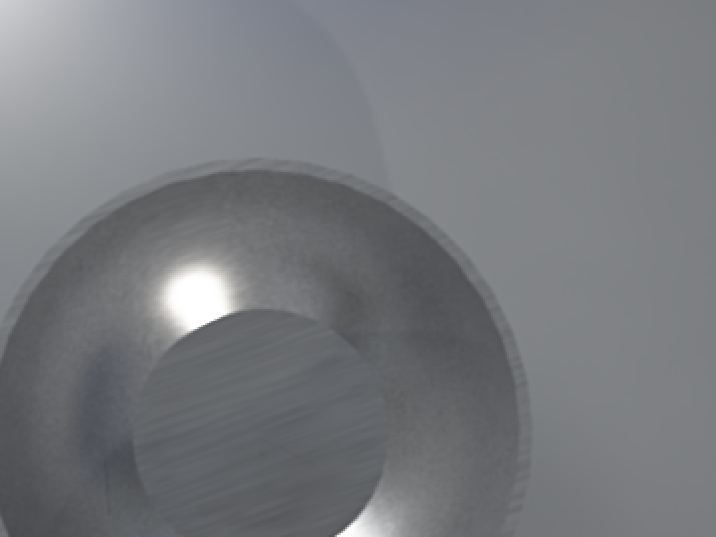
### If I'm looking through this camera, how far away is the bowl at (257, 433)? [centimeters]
In camera coordinates, the bowl at (257, 433) has a depth of 24.9 cm.

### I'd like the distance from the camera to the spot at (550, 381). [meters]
From the viewpoint of this photo, the spot at (550, 381) is 0.262 m away.

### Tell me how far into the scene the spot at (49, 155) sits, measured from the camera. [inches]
The distance from the camera to the spot at (49, 155) is 10.5 in.

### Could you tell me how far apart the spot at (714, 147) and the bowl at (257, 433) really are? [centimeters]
Going straight from the spot at (714, 147) to the bowl at (257, 433) covers 15.7 cm.

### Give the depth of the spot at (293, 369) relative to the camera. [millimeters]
The spot at (293, 369) appears at a camera distance of 254 mm.

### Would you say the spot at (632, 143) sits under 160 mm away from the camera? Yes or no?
no

